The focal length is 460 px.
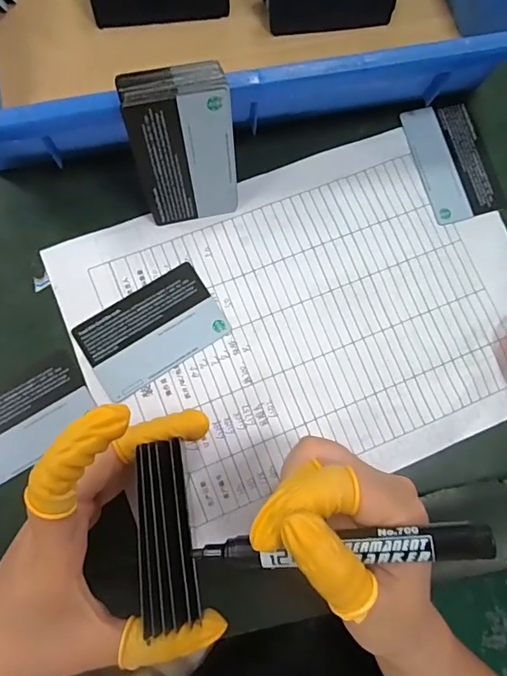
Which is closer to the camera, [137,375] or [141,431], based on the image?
[141,431]

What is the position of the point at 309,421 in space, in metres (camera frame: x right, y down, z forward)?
(0.035, 0.052, 0.285)

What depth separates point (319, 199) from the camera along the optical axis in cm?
30.6

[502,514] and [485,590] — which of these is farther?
[485,590]

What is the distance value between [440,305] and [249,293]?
12.7cm

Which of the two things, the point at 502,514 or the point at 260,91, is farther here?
the point at 502,514

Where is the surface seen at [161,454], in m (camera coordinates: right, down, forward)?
(-0.044, 0.056, 0.222)

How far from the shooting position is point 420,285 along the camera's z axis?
0.302 meters

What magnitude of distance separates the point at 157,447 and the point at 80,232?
152mm

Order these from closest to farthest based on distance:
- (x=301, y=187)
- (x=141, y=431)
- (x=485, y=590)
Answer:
(x=141, y=431), (x=301, y=187), (x=485, y=590)

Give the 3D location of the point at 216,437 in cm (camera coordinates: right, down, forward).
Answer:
(-2.2, 6.0, 28.0)

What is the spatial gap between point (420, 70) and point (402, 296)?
135 mm

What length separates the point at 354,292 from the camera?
29.8 centimetres

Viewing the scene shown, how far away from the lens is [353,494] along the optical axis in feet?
0.626

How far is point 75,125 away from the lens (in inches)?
9.88

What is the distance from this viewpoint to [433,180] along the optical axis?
0.312 m

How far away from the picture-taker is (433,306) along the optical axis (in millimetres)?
302

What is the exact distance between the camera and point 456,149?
31.8 centimetres

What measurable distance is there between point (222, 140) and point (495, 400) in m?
0.234

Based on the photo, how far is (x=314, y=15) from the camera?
308mm

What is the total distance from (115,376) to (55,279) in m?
0.071

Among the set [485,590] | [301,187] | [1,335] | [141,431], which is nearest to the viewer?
[141,431]

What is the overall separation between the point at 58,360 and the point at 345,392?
0.178m
